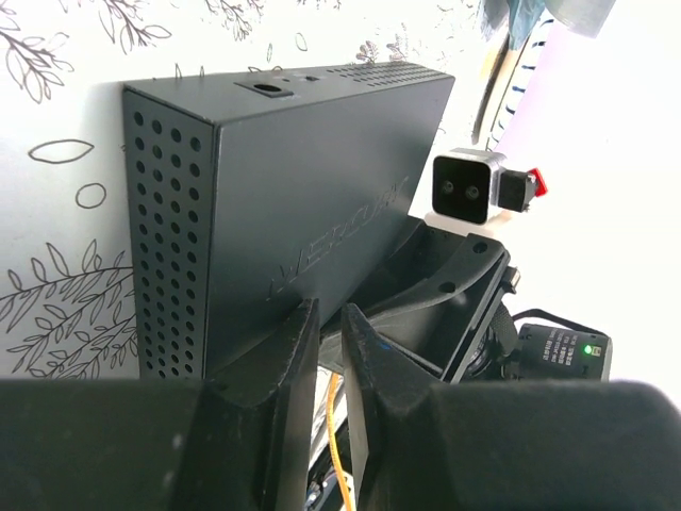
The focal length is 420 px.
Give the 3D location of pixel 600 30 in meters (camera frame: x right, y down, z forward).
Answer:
(0.182, -0.155, 0.279)

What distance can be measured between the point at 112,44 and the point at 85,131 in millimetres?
16

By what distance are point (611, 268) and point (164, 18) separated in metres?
0.717

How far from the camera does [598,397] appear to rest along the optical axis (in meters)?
0.033

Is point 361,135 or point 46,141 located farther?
point 361,135

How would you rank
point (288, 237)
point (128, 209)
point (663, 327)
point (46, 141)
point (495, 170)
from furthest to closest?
point (663, 327), point (495, 170), point (288, 237), point (128, 209), point (46, 141)

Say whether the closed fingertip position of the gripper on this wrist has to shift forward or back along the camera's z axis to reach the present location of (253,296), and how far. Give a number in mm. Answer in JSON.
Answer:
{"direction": "back", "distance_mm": 39}

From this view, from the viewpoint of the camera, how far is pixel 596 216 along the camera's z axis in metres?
0.616

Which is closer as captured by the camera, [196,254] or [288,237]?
[196,254]

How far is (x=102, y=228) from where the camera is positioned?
0.089 meters

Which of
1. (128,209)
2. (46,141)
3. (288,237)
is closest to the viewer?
(46,141)

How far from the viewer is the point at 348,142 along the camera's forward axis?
122 mm

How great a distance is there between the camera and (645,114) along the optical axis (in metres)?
0.551

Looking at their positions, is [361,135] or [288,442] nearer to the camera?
[288,442]

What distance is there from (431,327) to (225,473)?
0.189 meters

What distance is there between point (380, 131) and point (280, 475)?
0.366 ft

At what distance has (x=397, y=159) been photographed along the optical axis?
171 millimetres

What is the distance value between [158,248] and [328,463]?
1.793 feet

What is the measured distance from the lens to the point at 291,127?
9.1cm

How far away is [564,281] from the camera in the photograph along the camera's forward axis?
0.667m

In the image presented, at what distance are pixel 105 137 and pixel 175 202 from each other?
0.058 ft

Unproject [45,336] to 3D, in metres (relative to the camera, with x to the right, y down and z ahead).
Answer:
(-0.061, 0.017, 0.088)

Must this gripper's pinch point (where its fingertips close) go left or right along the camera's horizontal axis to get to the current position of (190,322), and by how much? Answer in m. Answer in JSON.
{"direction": "left", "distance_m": 0.032}

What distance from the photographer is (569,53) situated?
568 mm

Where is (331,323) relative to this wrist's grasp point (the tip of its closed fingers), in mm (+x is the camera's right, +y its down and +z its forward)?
(1, 10, 34)

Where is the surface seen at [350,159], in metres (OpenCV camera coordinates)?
(0.006, -0.031, 0.128)

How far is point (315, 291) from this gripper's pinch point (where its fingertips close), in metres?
0.009
